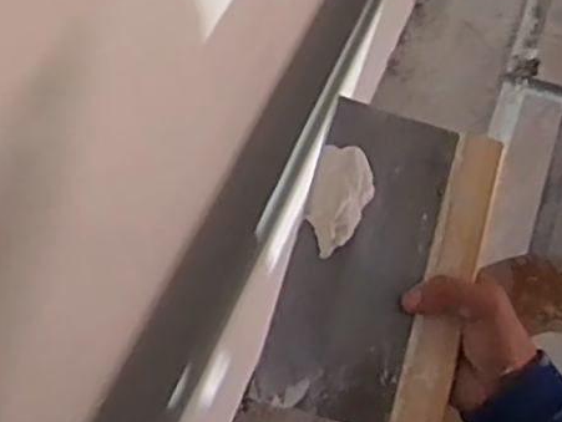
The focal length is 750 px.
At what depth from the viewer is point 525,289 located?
5.129ft

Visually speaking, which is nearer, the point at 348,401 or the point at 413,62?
the point at 348,401

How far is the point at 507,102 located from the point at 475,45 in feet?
4.09

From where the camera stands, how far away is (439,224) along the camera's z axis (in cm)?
47.3

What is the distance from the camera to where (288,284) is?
46.3 cm

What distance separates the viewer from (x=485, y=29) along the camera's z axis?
0.96 m

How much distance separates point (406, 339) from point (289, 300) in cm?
7.6

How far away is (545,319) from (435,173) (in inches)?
47.54

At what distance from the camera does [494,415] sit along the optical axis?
0.46 m

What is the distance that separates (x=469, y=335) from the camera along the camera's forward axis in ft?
1.49

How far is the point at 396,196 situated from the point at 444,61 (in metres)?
0.52

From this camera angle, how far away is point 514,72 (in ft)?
6.48

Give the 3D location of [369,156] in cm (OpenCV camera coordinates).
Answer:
(5.6, -3.5, 47.5)

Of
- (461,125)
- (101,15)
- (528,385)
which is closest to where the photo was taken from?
(528,385)

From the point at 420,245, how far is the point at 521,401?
0.11 m

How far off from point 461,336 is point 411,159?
115 mm

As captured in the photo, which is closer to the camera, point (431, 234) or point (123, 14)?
point (431, 234)

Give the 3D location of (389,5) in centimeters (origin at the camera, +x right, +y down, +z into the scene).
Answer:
(21.4, -40.7, 146.0)

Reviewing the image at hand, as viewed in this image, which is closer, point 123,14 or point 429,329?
point 429,329

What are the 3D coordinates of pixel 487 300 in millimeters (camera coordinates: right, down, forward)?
(123, 54, 442)

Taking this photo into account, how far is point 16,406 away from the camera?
0.59 m

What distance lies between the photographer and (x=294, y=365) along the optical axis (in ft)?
1.49

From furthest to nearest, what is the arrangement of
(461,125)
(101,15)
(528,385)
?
(461,125)
(101,15)
(528,385)
